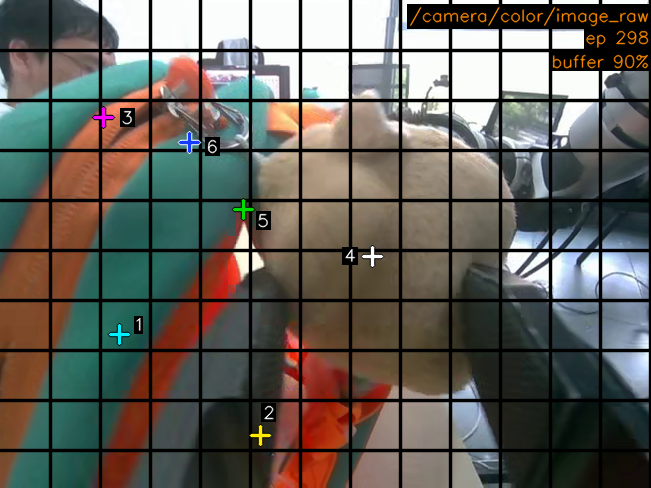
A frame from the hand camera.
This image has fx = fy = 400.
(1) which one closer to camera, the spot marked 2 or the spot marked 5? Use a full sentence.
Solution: In the depth comparison of the spot marked 2 and the spot marked 5, the closer one is the spot marked 2.
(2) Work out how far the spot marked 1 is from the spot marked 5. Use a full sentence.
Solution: Between the spot marked 1 and the spot marked 5, the distance is 1.5 inches.
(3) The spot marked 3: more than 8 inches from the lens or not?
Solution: no
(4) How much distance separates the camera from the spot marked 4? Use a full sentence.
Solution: The spot marked 4 has a depth from the camera of 3.5 inches.
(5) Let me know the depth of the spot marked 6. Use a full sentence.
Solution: By my estimate, the spot marked 6 is 3.6 inches from the camera.
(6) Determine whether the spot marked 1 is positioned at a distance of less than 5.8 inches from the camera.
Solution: yes
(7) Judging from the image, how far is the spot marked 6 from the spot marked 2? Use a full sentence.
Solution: The segment joining the spot marked 6 and the spot marked 2 has a length of 2.6 inches.
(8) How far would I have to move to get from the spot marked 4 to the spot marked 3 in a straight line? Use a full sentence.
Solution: The straight-line distance between the spot marked 4 and the spot marked 3 is 2.8 inches.
